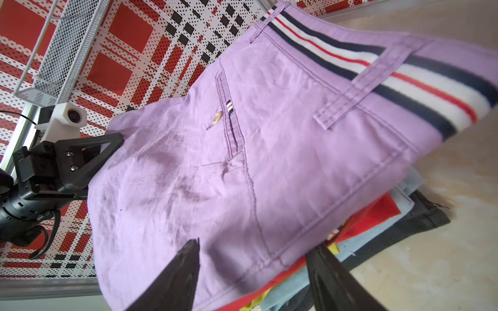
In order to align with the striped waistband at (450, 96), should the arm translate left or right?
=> right
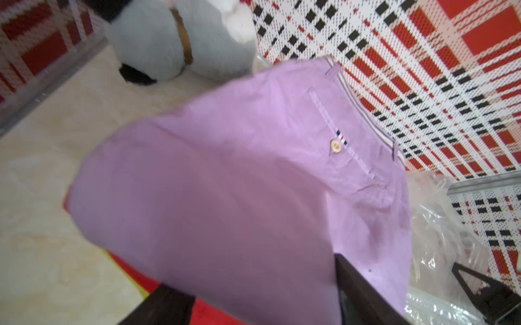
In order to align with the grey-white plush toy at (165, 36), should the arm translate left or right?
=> left
